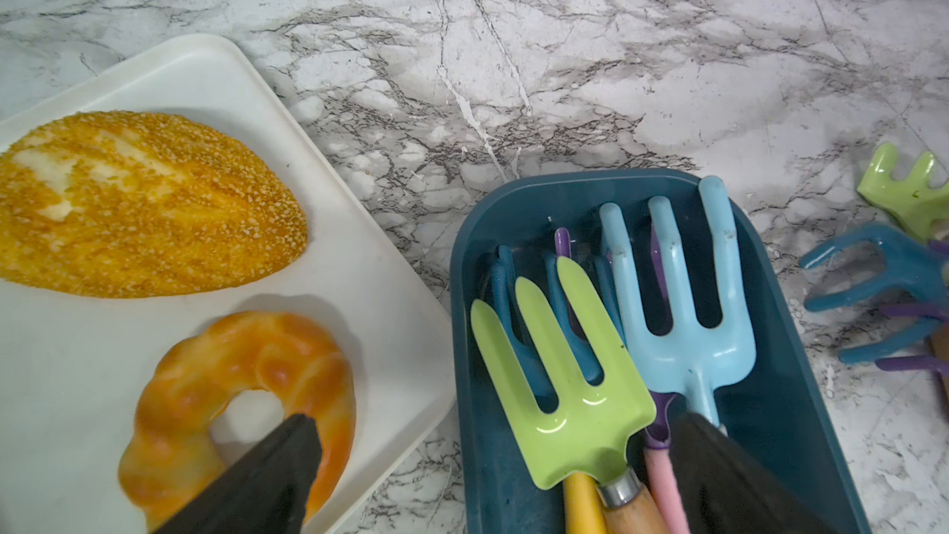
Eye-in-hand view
The gap between the jaw tips and the glazed doughnut at (259,350) is about 0.149 meters.
Relative to my fingers, the white tray at (50,360) is on my left.
Seen from the wrist camera, the dark teal storage box at (773,409) is offset from the fingertips by 0.139 meters right.
Along the tool axis, the dark teal storage box at (773,409) sits beyond the tool tip by 0.062 meters.
The axial distance from the jaws to the white tray at (50,360) is 0.084 meters.
